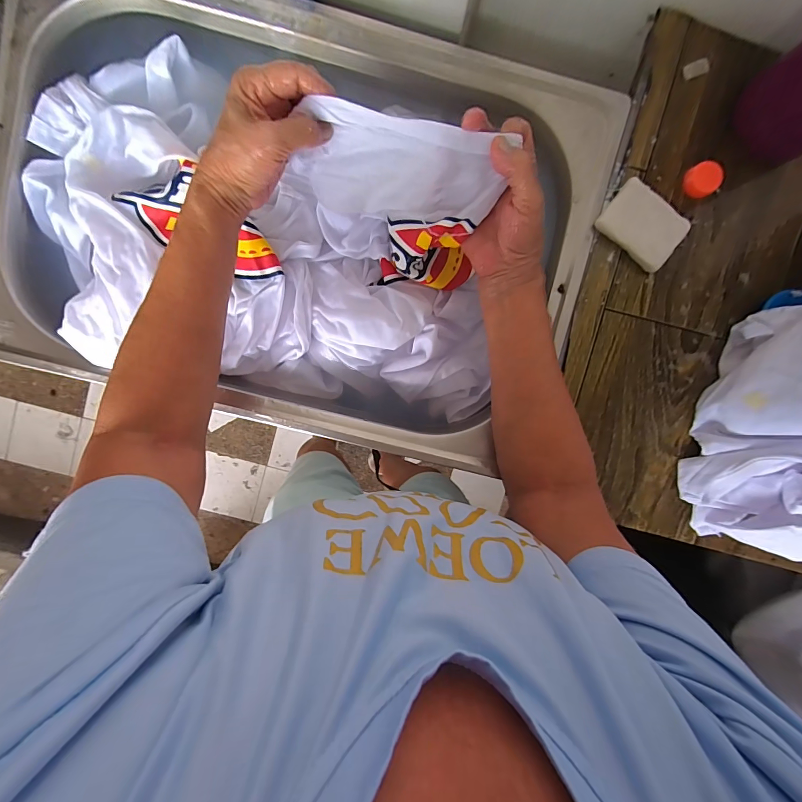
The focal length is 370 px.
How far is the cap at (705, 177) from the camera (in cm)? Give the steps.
Edges: (682, 180), (723, 180)
True size: about 4.0 cm
Size in the image = 723 - 682 = 41 px
Distance = focal length * true size / size in the image = 370 * 4.0 / 41 = 36.1 cm
